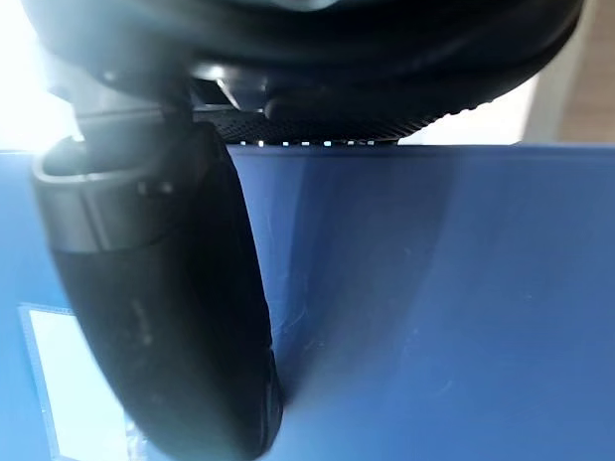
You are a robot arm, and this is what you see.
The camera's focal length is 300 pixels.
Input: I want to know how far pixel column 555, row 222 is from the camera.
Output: From the lens, pixel column 555, row 222 is about 0.100 metres away.
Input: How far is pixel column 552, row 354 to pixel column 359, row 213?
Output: In the real scene, pixel column 552, row 354 and pixel column 359, row 213 are separated by 0.085 metres, point to point.
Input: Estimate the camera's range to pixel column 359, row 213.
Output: The scene depth at pixel column 359, row 213 is 0.105 metres.
